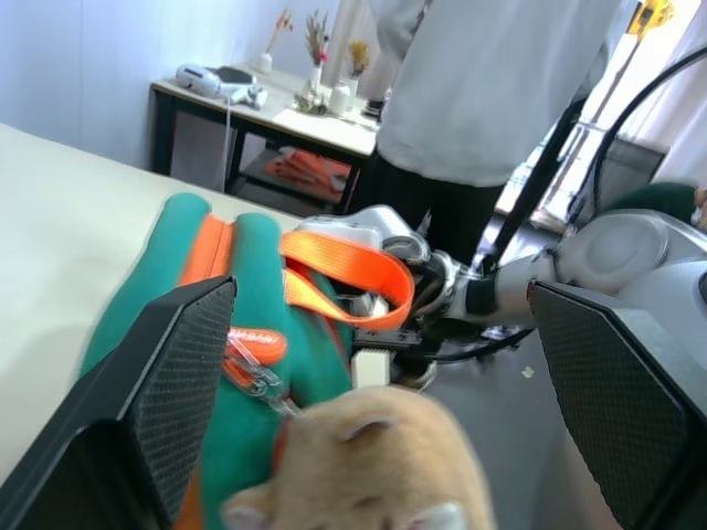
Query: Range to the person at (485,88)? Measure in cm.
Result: 91.7
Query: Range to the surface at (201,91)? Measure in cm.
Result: 111.3
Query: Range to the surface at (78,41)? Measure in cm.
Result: 82.8
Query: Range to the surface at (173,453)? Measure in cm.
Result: 7.0
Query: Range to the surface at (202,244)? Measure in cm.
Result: 22.4
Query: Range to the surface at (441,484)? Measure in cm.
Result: 12.0
